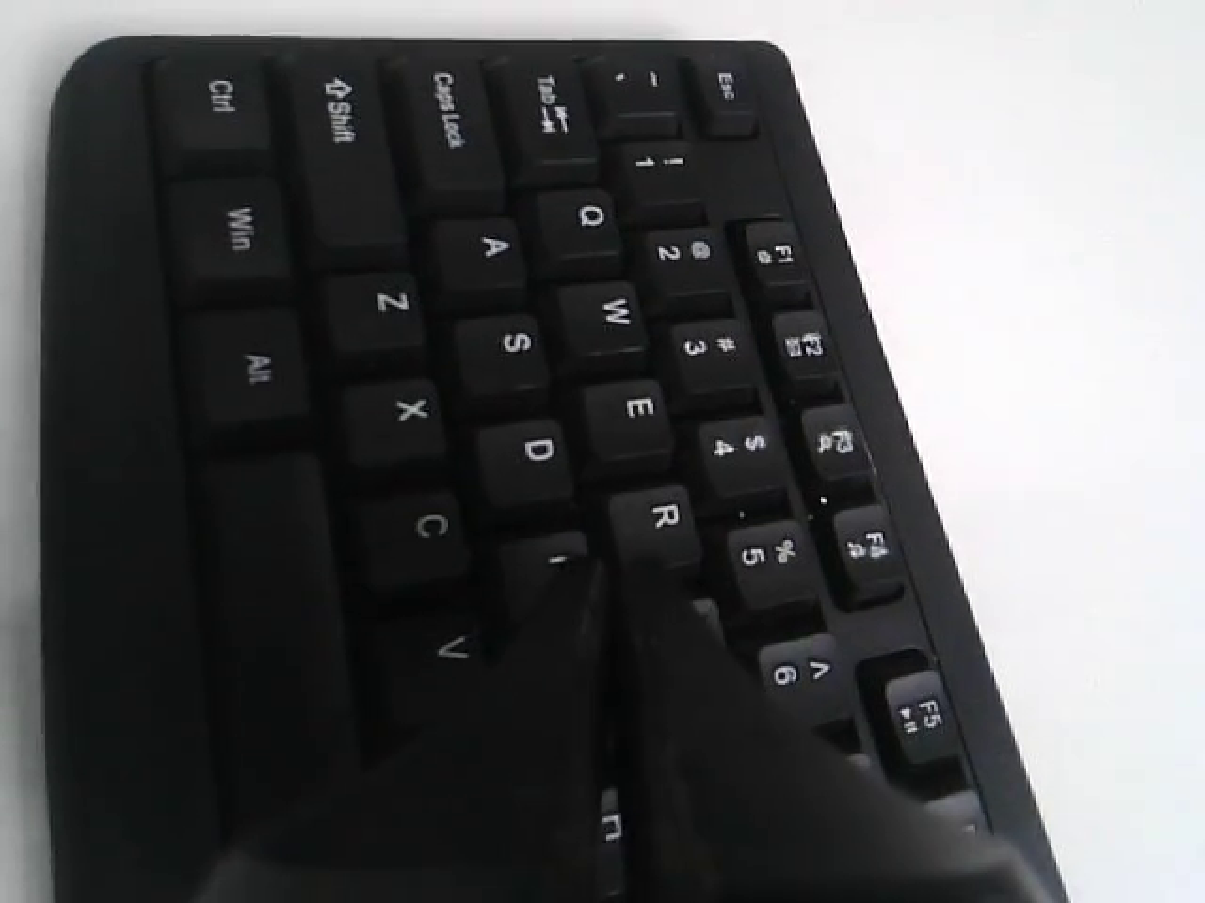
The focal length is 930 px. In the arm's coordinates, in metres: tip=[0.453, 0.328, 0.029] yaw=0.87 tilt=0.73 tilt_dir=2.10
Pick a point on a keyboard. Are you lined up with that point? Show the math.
Keyboard: pixel (420, 324)
Spot straight below the gripper: (563, 679)
Offset right in the image ≈ -0.026 m
Offset up in the image ≈ 0.055 m
Image right, in the arm's axes = (cos(yaw), sin(yaw)) = (cos(0.87), sin(0.87)) = (0.645, 0.764)
Image up, in the arm's axes = (-sin(yaw), cos(yaw)) = (-0.764, 0.645)
Move = offset right × image right + offset up × image up = -0.026 × (0.645, 0.764) + 0.055 × (-0.764, 0.645) = (-0.059, 0.016) m
Goal = tip + move = (0.453, 0.328) + (-0.059, 0.016) = (0.394, 0.344) m
Distance to move = √((-0.059)² + 0.016²) = 0.061 m
Lined up (within 0.02 m)? 0.061 ≥ 0.02, so no
